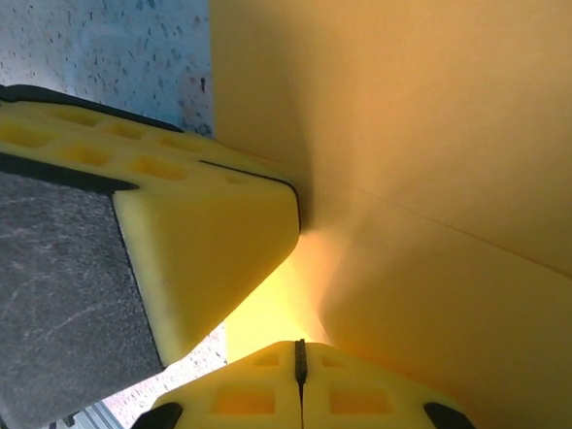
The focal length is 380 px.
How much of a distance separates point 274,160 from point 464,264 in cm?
4.8

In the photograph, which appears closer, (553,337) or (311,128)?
(553,337)

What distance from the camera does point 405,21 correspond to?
0.062m

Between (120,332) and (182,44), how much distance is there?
0.248ft

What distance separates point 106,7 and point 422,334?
132 millimetres

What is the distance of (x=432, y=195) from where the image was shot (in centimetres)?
6.8

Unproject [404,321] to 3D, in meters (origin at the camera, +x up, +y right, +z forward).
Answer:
(-0.023, 0.025, 0.079)

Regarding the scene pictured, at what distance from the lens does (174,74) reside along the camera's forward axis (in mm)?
108

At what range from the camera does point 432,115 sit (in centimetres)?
6.4

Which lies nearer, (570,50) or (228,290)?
(570,50)

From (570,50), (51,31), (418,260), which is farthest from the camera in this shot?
(51,31)

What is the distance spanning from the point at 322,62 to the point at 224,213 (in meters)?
0.035

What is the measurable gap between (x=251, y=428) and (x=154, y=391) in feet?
0.533

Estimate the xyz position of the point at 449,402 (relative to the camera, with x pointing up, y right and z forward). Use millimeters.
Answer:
(-31, 27, 61)

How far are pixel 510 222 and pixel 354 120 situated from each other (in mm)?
33

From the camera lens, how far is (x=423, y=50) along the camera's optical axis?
2.43 inches

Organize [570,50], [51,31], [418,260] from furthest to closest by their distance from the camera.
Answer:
[51,31] → [418,260] → [570,50]

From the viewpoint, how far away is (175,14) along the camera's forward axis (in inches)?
3.96

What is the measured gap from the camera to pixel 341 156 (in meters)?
0.078

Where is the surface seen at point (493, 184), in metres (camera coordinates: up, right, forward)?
(0.005, 0.034, 0.060)

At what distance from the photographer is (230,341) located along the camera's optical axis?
0.129 m

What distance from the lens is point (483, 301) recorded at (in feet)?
0.219
